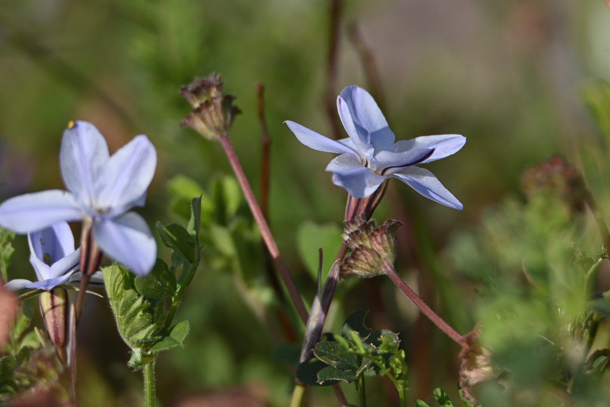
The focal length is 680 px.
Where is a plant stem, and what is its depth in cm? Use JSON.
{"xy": [263, 227], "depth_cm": 11.6}
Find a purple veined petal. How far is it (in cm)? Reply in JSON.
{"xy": [82, 159], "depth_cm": 9.8}
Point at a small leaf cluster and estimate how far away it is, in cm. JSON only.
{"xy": [153, 291], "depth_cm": 10.3}
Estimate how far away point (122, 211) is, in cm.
9.5
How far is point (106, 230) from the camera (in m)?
0.09
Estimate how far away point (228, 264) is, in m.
0.15
